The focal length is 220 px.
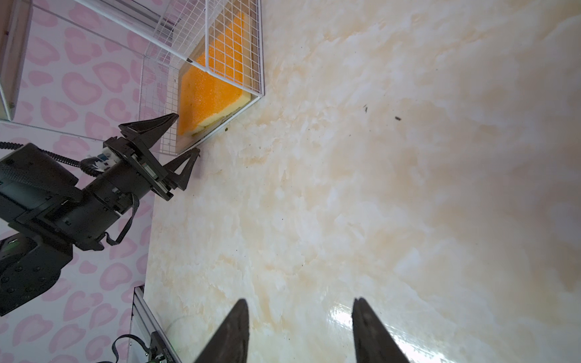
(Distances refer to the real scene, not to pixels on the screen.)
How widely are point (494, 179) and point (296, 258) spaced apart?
18.2cm

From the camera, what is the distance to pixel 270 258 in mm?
273

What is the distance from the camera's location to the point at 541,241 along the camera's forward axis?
0.117 meters

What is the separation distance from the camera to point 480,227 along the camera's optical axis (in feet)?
0.446

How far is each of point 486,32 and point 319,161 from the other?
15.2cm

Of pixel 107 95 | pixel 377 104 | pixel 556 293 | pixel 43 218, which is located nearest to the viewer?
pixel 556 293

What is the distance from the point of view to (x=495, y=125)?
0.444ft

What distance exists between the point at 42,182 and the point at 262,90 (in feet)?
0.894

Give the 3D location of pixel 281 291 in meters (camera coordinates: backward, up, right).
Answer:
(-0.256, -0.118, -0.010)

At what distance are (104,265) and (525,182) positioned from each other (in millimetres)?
857

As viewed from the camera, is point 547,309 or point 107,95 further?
point 107,95

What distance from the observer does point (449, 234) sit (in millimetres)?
147

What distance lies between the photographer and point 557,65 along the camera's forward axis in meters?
0.119

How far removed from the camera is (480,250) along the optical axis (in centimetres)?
13.5

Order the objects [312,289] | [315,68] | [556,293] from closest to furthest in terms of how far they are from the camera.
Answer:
1. [556,293]
2. [312,289]
3. [315,68]

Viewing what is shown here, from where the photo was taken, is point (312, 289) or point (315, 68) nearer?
point (312, 289)

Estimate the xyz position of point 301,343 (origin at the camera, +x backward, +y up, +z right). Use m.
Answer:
(-0.229, -0.156, 0.012)

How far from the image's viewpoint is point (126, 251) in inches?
26.38

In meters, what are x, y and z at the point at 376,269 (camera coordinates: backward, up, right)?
(-0.181, -0.068, 0.071)

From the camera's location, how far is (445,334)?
5.66 inches

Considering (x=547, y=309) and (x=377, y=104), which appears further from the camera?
(x=377, y=104)

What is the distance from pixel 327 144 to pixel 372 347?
0.182 m

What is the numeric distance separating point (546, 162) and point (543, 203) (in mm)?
21
